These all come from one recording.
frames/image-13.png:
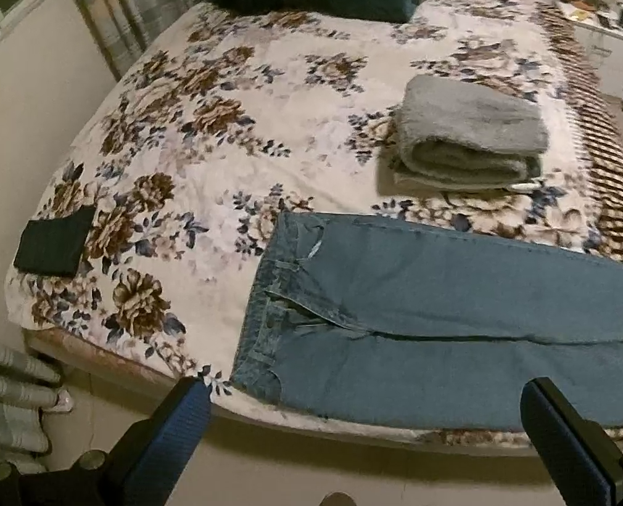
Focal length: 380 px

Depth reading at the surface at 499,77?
88.7 cm
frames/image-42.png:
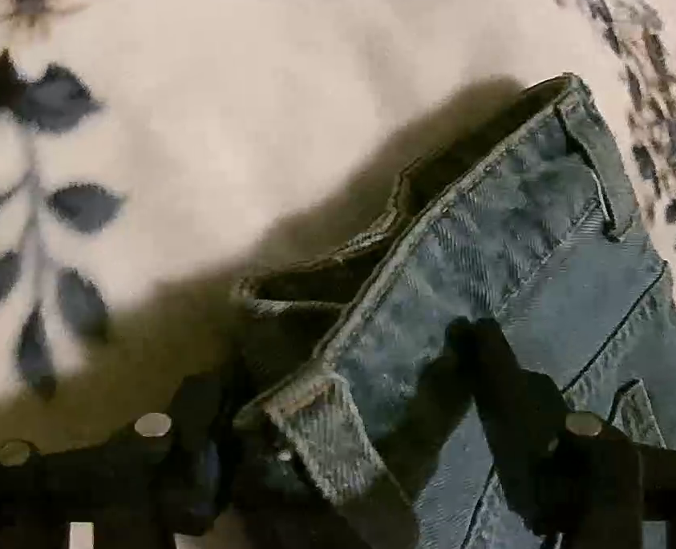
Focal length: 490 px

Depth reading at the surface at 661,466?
7.3 cm
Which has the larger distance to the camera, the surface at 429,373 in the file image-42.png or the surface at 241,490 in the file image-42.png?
the surface at 429,373 in the file image-42.png
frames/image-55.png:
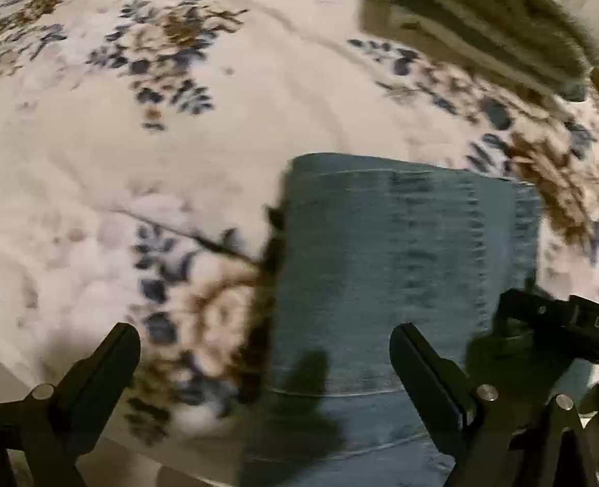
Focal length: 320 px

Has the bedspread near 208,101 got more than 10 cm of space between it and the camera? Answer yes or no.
yes
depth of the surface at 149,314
21.5 cm
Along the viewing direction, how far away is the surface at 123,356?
9.1 cm
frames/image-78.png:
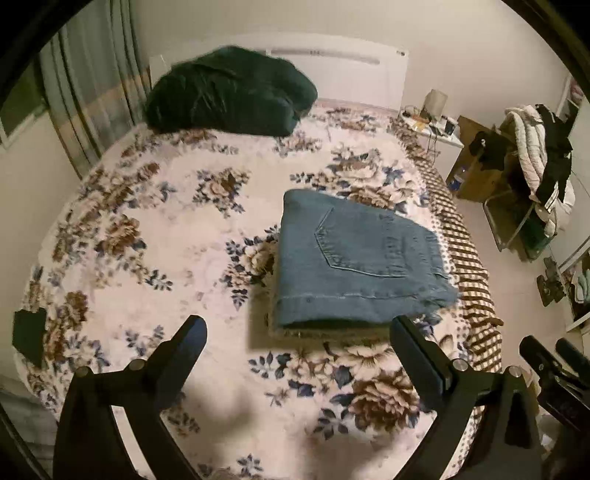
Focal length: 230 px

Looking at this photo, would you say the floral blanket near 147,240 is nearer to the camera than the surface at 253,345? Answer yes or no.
no
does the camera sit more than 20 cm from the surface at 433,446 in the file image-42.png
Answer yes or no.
no
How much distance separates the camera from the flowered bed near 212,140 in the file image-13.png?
90.5 cm
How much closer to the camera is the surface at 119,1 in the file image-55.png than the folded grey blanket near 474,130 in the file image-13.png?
28.6 cm
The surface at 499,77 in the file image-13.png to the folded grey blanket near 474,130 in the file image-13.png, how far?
46.1 cm
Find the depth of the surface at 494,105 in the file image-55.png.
30.7 cm
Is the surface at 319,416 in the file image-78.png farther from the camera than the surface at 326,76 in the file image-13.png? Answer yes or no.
no
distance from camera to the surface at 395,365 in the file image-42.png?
11.0 cm
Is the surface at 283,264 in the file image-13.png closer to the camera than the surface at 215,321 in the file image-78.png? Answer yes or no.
no
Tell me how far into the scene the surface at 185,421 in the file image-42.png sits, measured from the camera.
9.0 cm
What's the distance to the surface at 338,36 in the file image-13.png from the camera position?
109.2 cm
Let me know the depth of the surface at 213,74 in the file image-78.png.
75.9 cm
